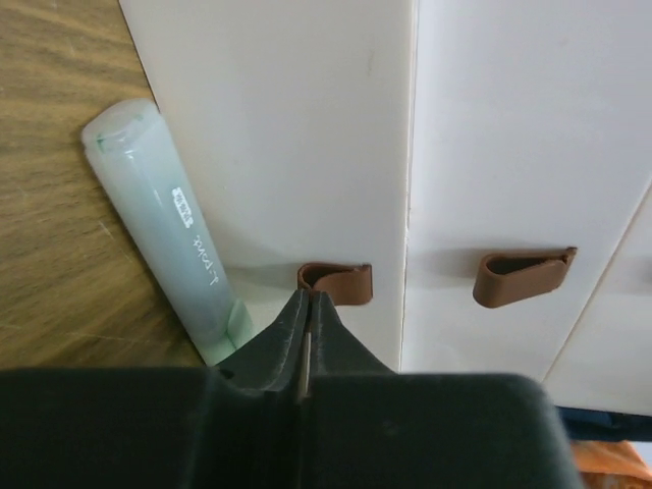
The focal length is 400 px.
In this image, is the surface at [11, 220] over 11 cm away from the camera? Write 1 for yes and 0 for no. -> 0
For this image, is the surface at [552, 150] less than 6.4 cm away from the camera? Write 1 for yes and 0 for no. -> 0
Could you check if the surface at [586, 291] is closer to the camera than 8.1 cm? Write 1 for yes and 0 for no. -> 0
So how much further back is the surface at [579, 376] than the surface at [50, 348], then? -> 12.3 cm.
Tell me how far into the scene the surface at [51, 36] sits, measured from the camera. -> 8.3 cm.
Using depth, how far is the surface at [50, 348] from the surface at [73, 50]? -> 6.6 cm.
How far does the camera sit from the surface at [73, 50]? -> 8.9 cm.
